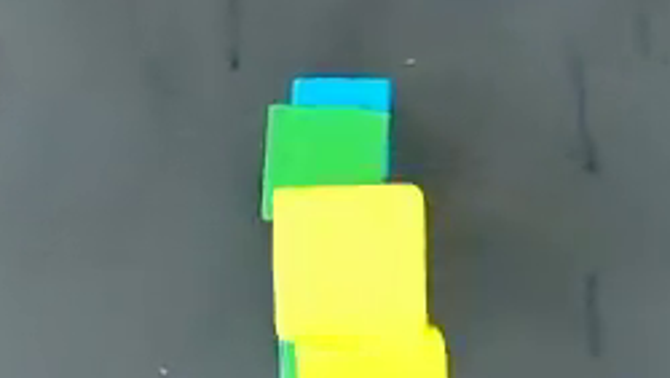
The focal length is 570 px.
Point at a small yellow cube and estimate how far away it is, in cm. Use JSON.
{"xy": [347, 242], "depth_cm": 10.9}
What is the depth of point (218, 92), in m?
0.195
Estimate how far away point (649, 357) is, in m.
0.208
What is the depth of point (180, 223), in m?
0.192
